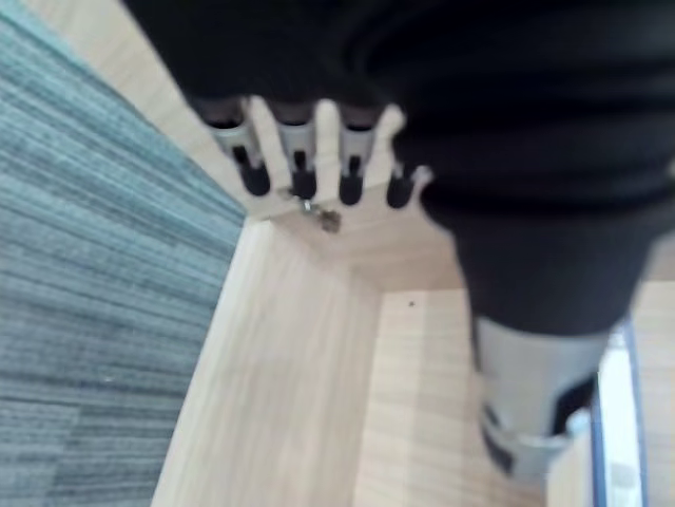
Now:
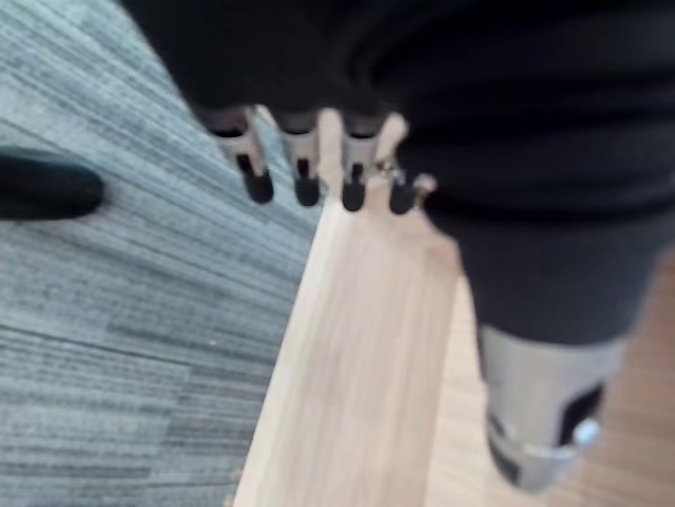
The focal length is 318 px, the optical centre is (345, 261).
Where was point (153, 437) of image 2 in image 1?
[36, 489]
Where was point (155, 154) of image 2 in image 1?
[38, 176]
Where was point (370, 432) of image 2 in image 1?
[292, 457]
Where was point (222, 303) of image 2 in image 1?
[119, 335]
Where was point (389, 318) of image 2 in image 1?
[311, 338]
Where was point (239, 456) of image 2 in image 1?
[143, 499]
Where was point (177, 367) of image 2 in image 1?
[64, 408]
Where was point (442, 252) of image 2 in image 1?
[368, 270]
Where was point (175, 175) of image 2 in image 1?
[63, 199]
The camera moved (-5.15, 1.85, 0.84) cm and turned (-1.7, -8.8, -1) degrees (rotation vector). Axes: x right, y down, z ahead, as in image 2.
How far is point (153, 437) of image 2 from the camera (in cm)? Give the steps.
Same point in image 1: (36, 489)
Lens distortion: too large to triangulate
Estimated depth ~ 37.3 cm
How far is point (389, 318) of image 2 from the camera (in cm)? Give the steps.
Same point in image 1: (311, 338)
Lens distortion: small
Without the rotation = (311, 338) rotated by (1.7, 8.8, 1) degrees = (359, 328)
Disparity in x = 359 - 389 = -30 px
Pixels from centre = 359 - 345 = 14 px
Depth = (focal length * move right - pixels from centre * move ahead) / disparity = (318 * (-5.15) - 14 * 0.84) / (-30) = (-1637.7 - 11.76) / (-30) = -1649.46 / (-30) = 55.0 cm
